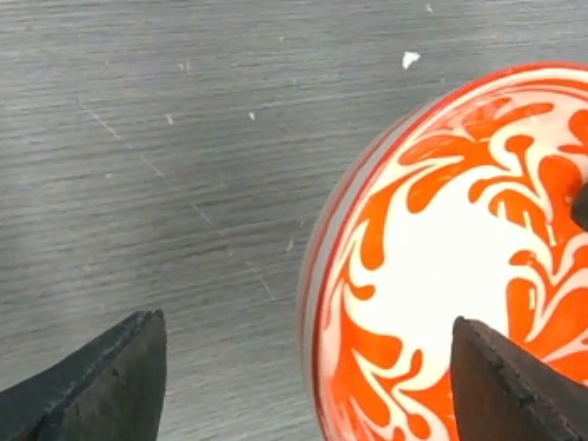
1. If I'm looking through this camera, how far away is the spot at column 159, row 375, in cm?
It's 14.8 centimetres away.
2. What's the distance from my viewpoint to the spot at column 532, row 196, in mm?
Somewhere near 201 millimetres.
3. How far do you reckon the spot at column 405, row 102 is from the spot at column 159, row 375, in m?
Around 0.217 metres, point to point.
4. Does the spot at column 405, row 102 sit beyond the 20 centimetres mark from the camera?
yes
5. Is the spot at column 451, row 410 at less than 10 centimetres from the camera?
no
